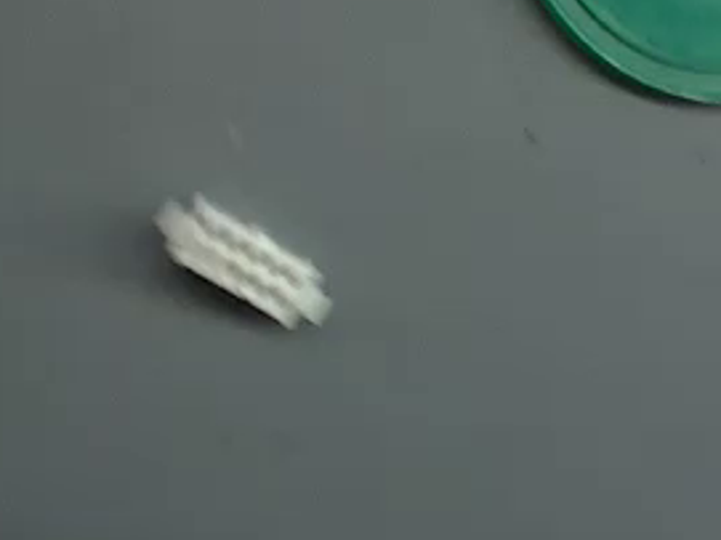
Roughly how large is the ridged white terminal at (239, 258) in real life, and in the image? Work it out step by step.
True size ~ 3.6 cm
Edges: (158, 210), (328, 310)
Size in pixels = sqrt((328 - 158)**2 + (310 - 210)**2) = 197 px
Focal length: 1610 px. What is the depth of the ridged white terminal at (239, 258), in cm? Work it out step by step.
Depth = focal length * true size / size in pixels = 1610 * 3.6 / 197 = 29.4 cm
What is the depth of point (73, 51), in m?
0.29
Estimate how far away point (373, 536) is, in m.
0.30
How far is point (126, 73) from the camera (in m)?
0.29
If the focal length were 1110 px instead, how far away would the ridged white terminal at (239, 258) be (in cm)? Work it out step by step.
Depth = focal length * true size / size in pixels = 1110 * 3.6 / 197 = 20.3 cm
